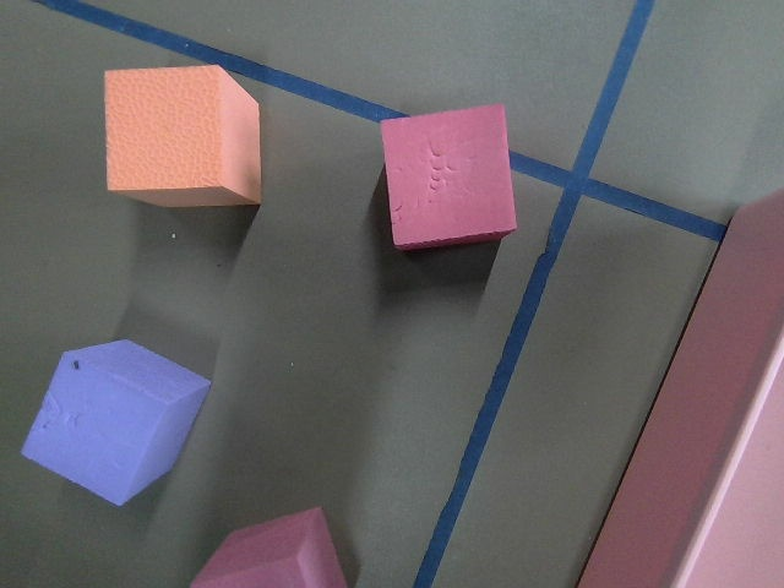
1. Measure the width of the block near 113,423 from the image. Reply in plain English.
The block near 113,423 is roughly 8.0 cm across.
